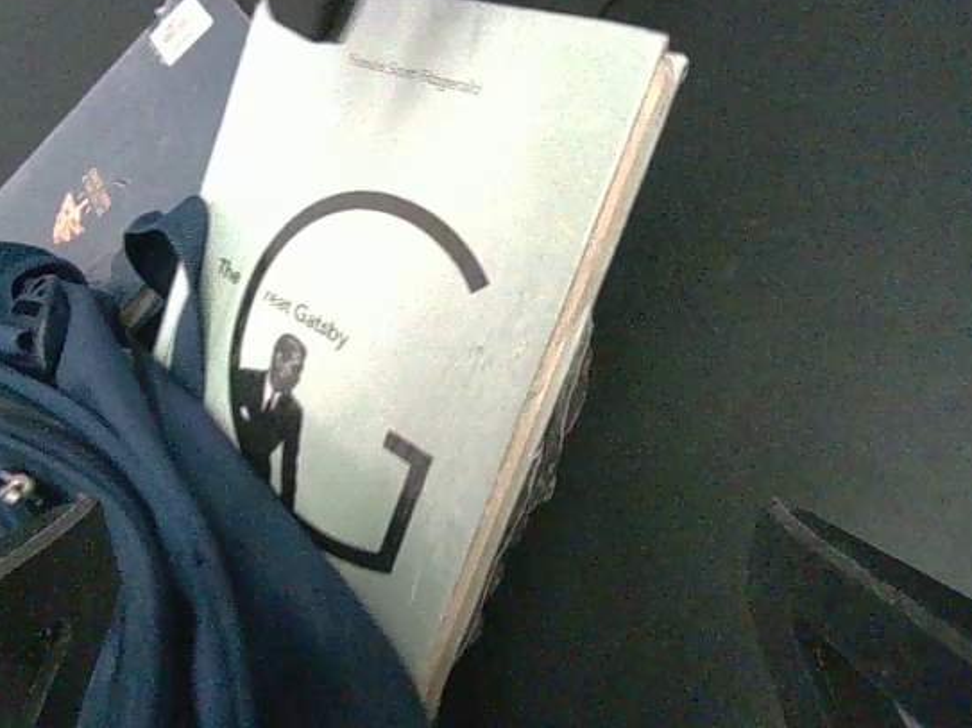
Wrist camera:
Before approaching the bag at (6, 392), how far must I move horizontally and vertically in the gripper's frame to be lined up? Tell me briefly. Shift 15.1 cm left and 6.3 cm down.
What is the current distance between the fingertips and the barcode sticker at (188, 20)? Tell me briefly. Estimated at 34.4 cm.
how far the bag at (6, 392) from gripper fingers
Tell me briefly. I estimate 21.1 cm.
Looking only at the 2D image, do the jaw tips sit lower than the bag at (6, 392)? Yes.
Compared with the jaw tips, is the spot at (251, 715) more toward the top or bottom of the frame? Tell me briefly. The spot at (251, 715) is nearer the bottom of the frame than the jaw tips.
